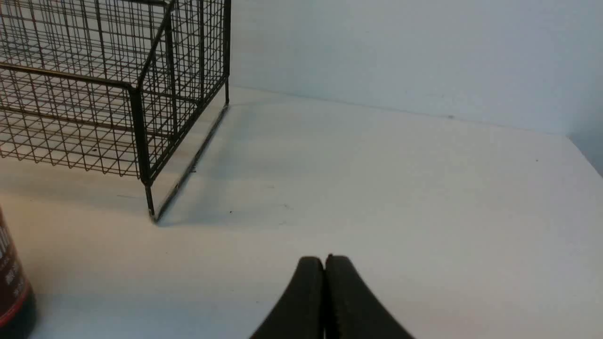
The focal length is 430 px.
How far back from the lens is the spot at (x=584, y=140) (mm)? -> 556
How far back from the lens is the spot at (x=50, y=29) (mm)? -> 547
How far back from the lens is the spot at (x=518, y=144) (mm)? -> 522
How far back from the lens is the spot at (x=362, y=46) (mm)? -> 526
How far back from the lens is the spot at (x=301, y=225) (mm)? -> 358
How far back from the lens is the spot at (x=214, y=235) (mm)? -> 338
